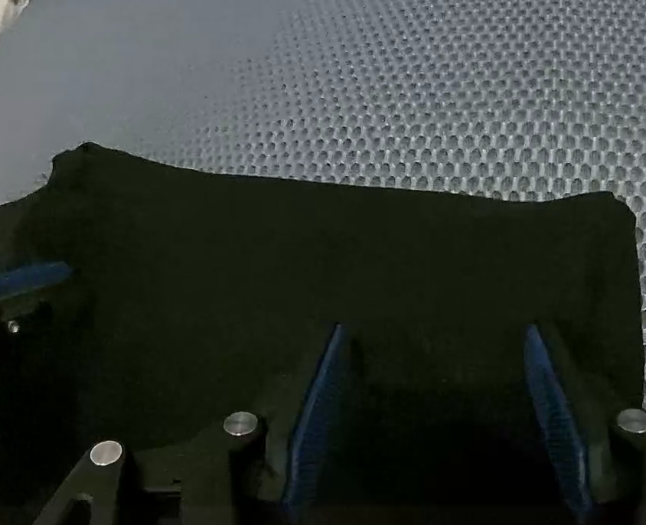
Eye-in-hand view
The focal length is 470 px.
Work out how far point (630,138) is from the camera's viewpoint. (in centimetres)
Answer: 13.0 cm
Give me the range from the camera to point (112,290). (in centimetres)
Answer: 18.7 cm
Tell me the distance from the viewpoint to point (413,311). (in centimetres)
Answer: 13.4 cm
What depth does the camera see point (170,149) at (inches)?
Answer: 8.4 in
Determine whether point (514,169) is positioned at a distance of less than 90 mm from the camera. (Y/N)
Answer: N
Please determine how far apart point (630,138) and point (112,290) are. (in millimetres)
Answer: 208 mm
